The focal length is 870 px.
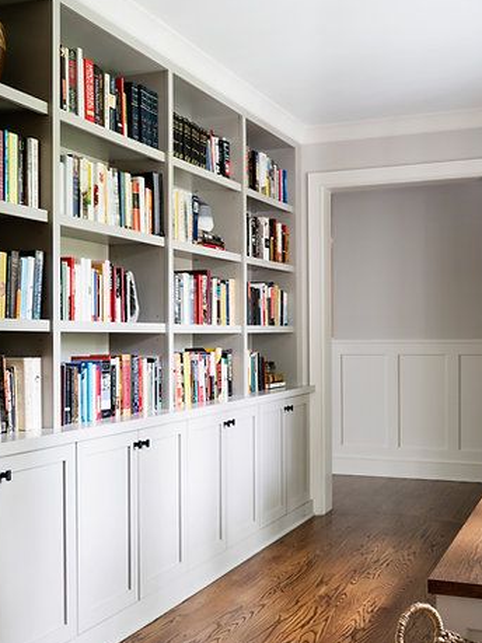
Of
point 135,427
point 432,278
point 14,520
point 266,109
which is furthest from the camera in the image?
point 432,278

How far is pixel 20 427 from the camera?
9.57 feet

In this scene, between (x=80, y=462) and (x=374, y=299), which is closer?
(x=80, y=462)

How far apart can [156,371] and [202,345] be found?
39.6 inches

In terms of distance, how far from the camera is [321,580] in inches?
162

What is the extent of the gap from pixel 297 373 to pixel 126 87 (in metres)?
2.42

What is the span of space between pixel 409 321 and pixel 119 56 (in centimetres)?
401

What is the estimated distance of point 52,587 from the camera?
291 centimetres

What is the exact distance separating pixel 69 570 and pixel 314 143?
3.54 m

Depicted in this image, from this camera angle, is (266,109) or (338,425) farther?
(338,425)

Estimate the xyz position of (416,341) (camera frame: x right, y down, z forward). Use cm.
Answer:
(141, 16, 704)

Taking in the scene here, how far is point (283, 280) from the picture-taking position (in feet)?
18.4

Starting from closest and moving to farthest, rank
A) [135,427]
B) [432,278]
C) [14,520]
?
1. [14,520]
2. [135,427]
3. [432,278]

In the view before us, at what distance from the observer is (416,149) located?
5486mm

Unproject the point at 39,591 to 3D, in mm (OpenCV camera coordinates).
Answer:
(-657, 883, 2843)

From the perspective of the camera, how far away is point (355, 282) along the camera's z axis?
286 inches

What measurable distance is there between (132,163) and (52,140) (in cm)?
94

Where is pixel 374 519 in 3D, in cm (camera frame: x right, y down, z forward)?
(84, 124, 549)

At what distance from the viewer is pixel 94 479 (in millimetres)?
3145

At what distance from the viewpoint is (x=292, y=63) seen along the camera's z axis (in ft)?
14.4

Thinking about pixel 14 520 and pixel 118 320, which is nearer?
pixel 14 520

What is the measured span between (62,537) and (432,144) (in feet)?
11.7

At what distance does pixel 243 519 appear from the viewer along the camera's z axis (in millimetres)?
4504
